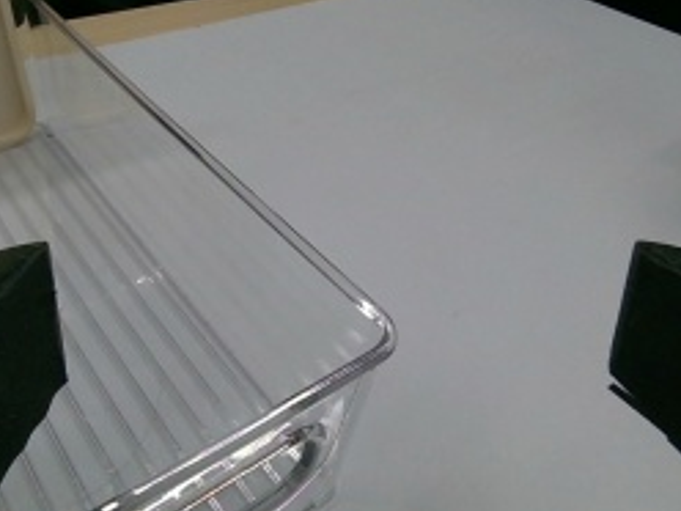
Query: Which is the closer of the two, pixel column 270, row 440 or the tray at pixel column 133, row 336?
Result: Of pixel column 270, row 440 and the tray at pixel column 133, row 336, the one in front from the camera's view is pixel column 270, row 440.
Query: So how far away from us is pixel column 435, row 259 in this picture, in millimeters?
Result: Pixel column 435, row 259 has a depth from the camera of 278 millimeters.
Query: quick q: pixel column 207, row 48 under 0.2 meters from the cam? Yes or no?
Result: No.
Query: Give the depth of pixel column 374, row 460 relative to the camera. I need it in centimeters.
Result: Pixel column 374, row 460 is at a depth of 19.6 centimeters.
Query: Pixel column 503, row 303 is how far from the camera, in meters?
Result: Measured from the camera, pixel column 503, row 303 is 0.263 meters away.
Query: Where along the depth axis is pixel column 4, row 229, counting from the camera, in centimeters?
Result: From the viewpoint of this photo, pixel column 4, row 229 is 24.5 centimeters away.
